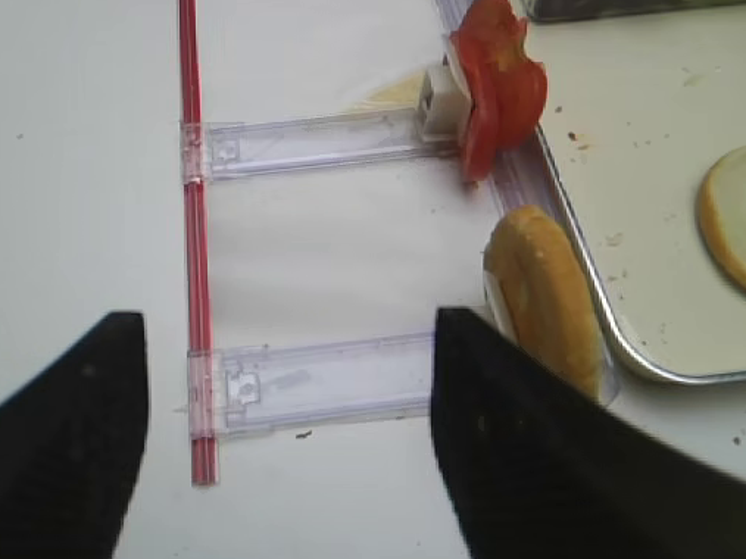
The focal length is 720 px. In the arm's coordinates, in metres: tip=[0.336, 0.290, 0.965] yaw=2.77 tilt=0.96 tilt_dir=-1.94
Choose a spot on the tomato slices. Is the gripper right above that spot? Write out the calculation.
Tomato slices: pixel (499, 97)
Spot straight below the gripper: (285, 538)
Offset right in the image ≈ 0.093 m
Offset up in the image ≈ 0.162 m
Image right, in the arm's axes = (cos(yaw), sin(yaw)) = (cos(2.77), sin(2.77)) = (-0.932, 0.363)
Image up, in the arm's axes = (-sin(yaw), cos(yaw)) = (-0.363, -0.932)
Move = offset right * image right + offset up * image up = 0.093 * (-0.932, 0.363) + 0.162 * (-0.363, -0.932) = (-0.145, -0.117) m
New position = tip + move = (0.336, 0.290) + (-0.145, -0.117) = (0.191, 0.173) m
Distance to move = sqrt((-0.145)^2 + (-0.117)^2) = 0.186 m
Lined up (within 0.02 m)? 0.186 >= 0.02, so no
